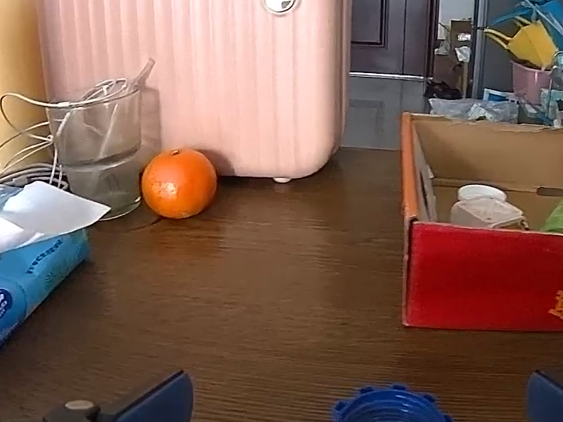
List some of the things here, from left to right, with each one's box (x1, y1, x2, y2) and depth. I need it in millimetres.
- clear glass cup: [46, 80, 141, 219]; 421 mm
- orange fruit: [141, 149, 217, 219]; 407 mm
- translucent white plastic container: [450, 184, 524, 229]; 387 mm

